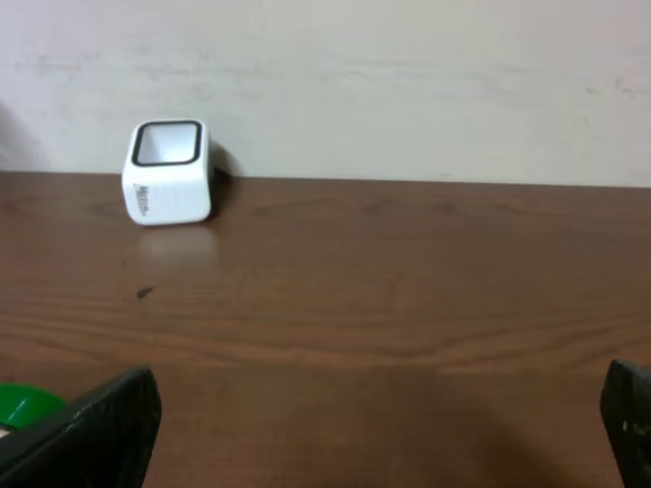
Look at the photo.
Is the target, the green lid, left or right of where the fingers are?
Left.
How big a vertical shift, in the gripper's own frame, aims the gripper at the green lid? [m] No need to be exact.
Down: 0.09 m.
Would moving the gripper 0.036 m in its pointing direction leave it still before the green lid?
Yes.
